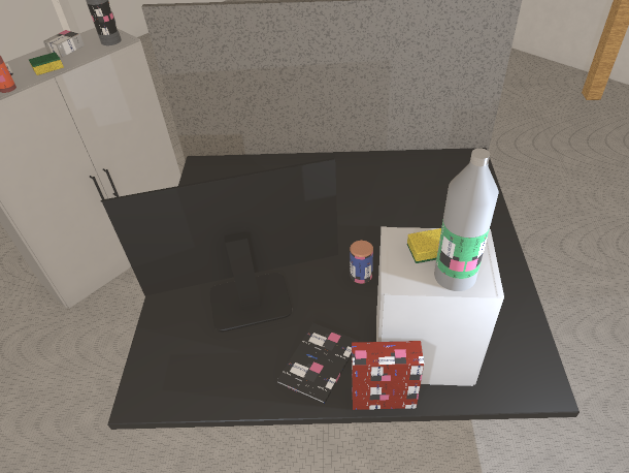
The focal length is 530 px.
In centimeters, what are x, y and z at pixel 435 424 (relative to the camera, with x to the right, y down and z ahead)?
(44.8, 69.6, 191.7)

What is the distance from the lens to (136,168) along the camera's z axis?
7.688 feet

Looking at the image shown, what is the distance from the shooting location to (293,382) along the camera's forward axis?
1.327 metres

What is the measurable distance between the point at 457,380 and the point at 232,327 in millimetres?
613

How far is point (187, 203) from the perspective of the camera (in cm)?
124.0

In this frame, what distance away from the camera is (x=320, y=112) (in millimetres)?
1911

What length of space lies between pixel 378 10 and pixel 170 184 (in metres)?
1.309

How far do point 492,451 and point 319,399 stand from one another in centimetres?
90.3

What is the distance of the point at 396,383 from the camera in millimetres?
1186

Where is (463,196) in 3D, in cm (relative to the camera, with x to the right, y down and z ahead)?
(25.9, -6.9, 91.5)

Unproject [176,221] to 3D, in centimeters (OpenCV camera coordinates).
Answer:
(-32.3, -3.4, 126.7)

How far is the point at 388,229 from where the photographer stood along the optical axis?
1213mm

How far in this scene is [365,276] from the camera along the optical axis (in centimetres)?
153.4

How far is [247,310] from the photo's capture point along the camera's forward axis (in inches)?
59.06

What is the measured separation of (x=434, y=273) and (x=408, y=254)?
77 mm

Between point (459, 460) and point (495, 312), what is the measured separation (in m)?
0.974

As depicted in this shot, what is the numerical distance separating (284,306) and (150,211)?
0.472 metres

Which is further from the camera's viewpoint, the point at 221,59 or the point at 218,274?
the point at 221,59

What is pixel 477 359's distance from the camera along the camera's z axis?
1.217 metres
